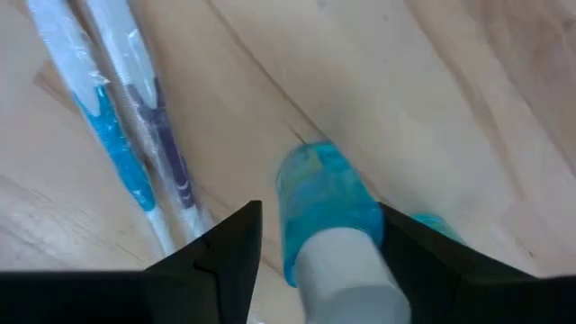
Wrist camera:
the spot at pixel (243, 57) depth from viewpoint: 12 cm
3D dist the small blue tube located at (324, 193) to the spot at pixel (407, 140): 7 cm
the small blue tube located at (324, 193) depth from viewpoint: 10 cm
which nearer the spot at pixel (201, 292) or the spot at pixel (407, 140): The spot at pixel (201, 292)
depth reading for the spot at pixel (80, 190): 14 cm
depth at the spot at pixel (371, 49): 13 cm
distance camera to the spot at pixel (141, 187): 14 cm
